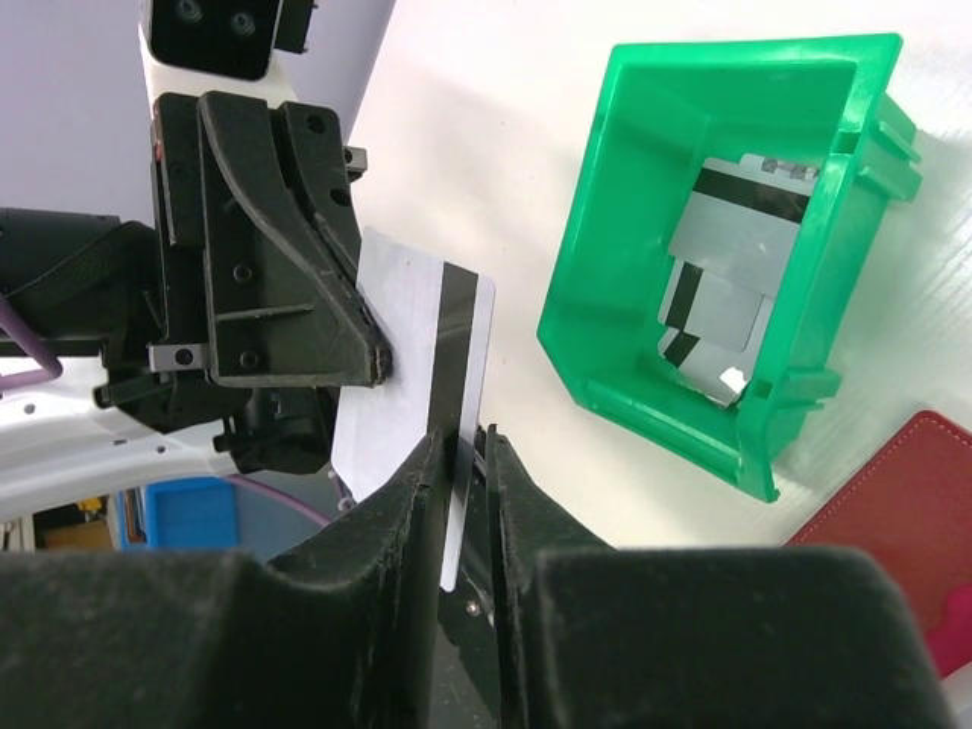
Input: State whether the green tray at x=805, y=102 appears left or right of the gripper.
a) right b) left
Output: a) right
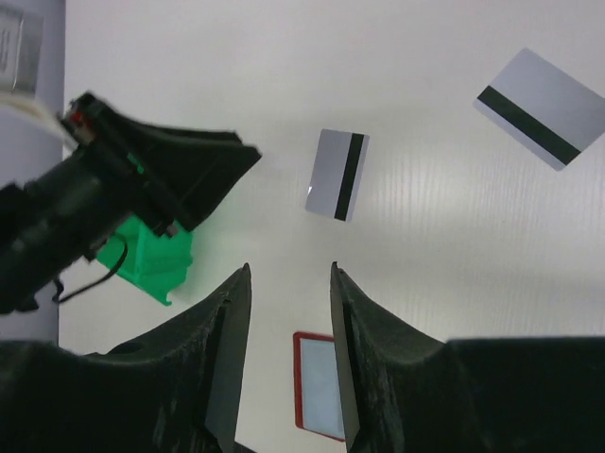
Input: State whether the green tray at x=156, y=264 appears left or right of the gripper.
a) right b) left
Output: b) left
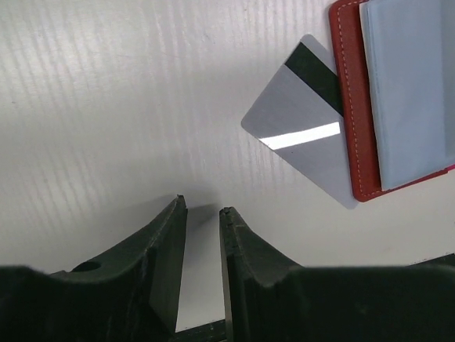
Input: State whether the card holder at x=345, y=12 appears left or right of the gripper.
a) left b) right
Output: b) right
